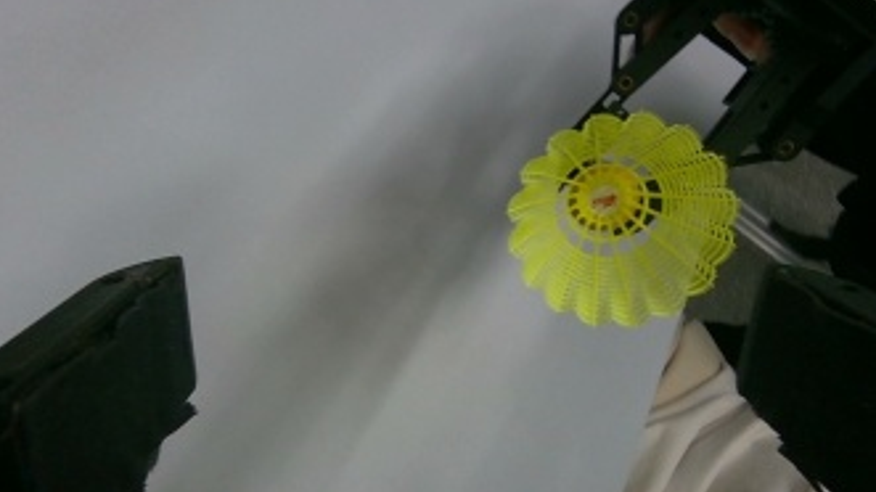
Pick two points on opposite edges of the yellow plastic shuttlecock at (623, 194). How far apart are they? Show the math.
Real span ≈ 6.3 cm
Edges: (623, 120), (623, 324)
Span in the image = 324 - 120 = 204 px
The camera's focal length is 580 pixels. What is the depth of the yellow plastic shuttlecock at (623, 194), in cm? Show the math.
Distance from the camera = focal length * real span / span in the image = 580 * 6.3 / 204 = 17.9 cm
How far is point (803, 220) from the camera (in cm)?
139.5
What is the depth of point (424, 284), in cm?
30.6
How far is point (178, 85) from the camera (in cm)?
31.0
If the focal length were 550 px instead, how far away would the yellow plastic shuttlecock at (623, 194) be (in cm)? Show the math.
Distance from the camera = focal length * real span / span in the image = 550 * 6.3 / 204 = 17.0 cm
